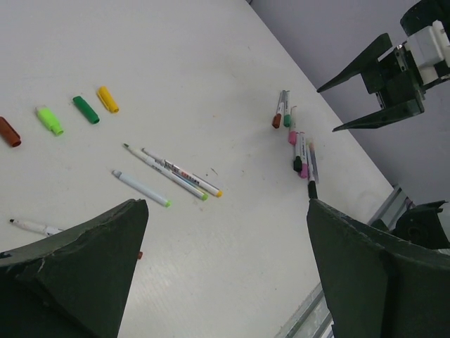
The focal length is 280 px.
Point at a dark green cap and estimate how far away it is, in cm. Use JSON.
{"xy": [81, 105], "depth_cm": 36.2}
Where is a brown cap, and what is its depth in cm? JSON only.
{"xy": [8, 133], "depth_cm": 29.8}
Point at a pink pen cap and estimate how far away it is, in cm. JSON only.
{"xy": [292, 135], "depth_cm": 58.1}
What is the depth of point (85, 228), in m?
0.098
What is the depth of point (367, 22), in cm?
67.8
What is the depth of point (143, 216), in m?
0.146
